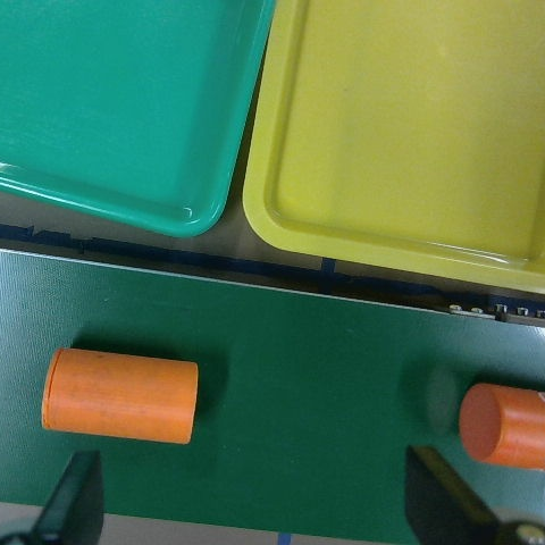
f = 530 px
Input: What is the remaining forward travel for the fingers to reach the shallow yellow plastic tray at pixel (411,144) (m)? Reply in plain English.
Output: The approach-axis offset between the TCP and the shallow yellow plastic tray at pixel (411,144) is 0.243m.
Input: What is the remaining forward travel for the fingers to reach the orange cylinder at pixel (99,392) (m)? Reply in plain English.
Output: The approach-axis offset between the TCP and the orange cylinder at pixel (99,392) is 0.122m.
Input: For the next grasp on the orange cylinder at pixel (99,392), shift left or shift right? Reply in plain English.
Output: Aligning the TCP with the orange cylinder at pixel (99,392) requires a shift to the left.
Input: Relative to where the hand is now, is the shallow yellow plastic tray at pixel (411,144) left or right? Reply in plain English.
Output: To reach the shallow yellow plastic tray at pixel (411,144), the hand has to go right.
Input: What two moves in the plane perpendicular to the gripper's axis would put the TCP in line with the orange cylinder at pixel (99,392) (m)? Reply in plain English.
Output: In the gripper's frame, pointing the fingers straight at the orange cylinder at pixel (99,392) calls for a shift of 0.072m to the left and 0.020m down.
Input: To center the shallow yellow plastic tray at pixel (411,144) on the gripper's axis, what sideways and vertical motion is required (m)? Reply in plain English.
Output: To line the gripper up with the shallow yellow plastic tray at pixel (411,144) in its own frame, it should move 0.134m to the right and 0.125m up.
